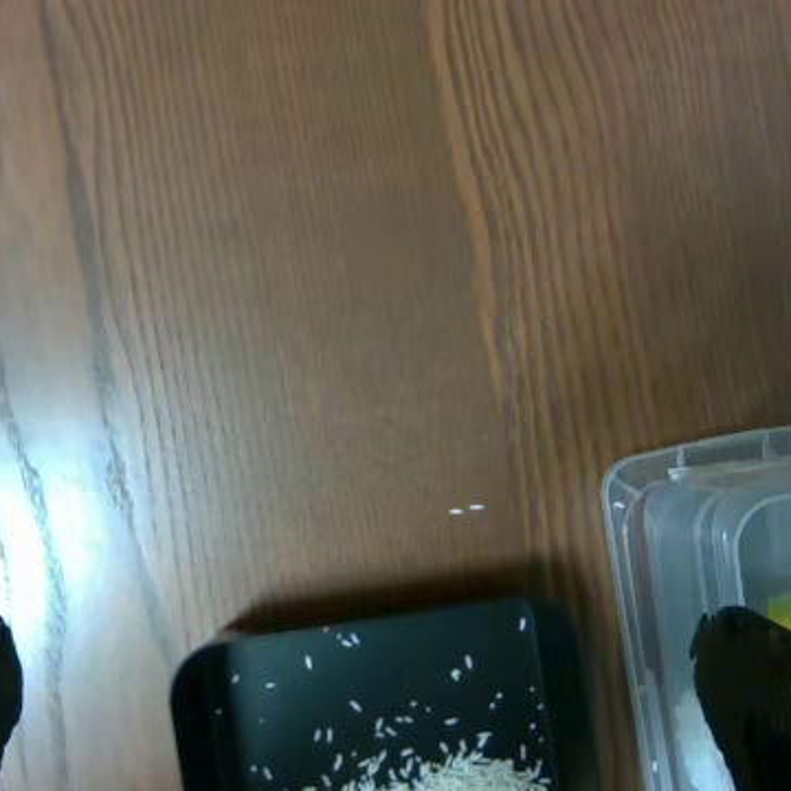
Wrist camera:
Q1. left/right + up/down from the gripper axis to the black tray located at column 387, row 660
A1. 18 millimetres to the right, 205 millimetres down.

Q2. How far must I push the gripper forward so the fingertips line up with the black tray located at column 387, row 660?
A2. About 194 millimetres.

